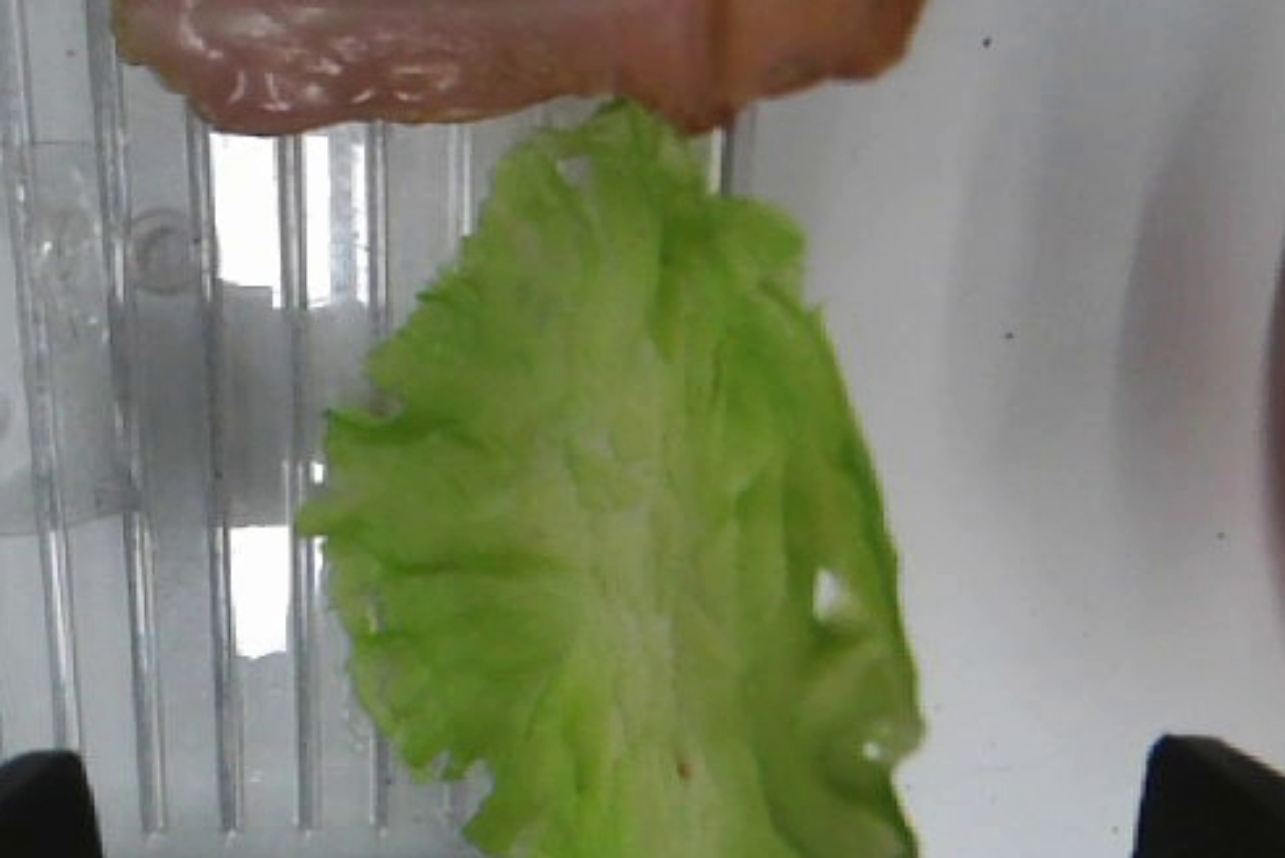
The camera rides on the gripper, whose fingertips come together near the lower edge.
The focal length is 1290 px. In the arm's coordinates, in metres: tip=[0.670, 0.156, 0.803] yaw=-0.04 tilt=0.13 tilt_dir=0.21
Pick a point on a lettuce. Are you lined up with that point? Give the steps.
Lettuce: at (596, 515)
Where the gripper would land: (565, 628)
Offset right in the image ≈ 0.003 m
Offset up in the image ≈ 0.016 m
Image right, in the arm's axes = (cos(yaw), sin(yaw)) = (cos(-0.04), sin(-0.04)) = (0.999, -0.040)
Image up, in the arm's axes = (-sin(yaw), cos(yaw)) = (0.040, 0.999)
Move = offset right × image right + offset up × image up = 0.003 × (0.999, -0.040) + 0.016 × (0.040, 0.999) = (0.004, 0.016) m
Target = tip + move = (0.670, 0.156) + (0.004, 0.016) = (0.674, 0.172) m
Distance to move = √(0.004² + 0.016²) = 0.016 m
Lined up (within 0.02 m)? 0.016 < 0.02, so yes
